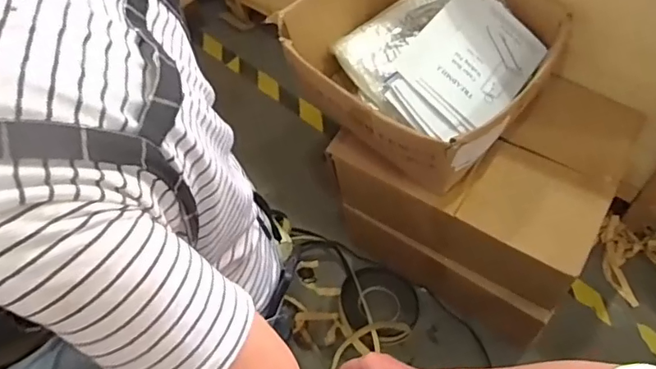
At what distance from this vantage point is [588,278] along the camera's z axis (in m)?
1.035

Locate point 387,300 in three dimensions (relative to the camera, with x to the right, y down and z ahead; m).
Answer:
(0.126, 0.237, 1.051)

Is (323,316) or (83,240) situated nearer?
(83,240)

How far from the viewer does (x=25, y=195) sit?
29.3 centimetres

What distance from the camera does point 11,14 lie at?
306 millimetres

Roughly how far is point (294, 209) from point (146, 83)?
87.2 centimetres

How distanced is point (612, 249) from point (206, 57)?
1143mm

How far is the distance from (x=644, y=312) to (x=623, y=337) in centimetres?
7.8

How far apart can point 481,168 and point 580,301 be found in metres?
0.414

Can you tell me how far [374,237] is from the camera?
3.792 ft

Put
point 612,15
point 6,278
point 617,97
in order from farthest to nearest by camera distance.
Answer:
point 617,97 > point 612,15 > point 6,278

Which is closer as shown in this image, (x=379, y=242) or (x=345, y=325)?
(x=345, y=325)

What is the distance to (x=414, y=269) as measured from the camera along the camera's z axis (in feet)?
3.521

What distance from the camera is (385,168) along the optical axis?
0.837 metres

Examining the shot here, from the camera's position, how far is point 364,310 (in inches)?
40.62

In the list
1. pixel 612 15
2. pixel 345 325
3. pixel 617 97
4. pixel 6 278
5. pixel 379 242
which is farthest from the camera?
pixel 379 242

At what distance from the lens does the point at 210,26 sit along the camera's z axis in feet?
5.408

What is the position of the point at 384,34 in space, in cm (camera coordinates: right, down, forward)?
(9.8, -25.4, 86.0)

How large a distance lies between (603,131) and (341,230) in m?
0.594

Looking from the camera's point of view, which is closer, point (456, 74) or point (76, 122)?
point (76, 122)

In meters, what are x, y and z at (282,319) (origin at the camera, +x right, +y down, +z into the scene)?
(-0.086, 0.269, 1.056)

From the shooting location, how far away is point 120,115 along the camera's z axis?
13.08 inches

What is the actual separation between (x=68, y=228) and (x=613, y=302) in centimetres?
104.4
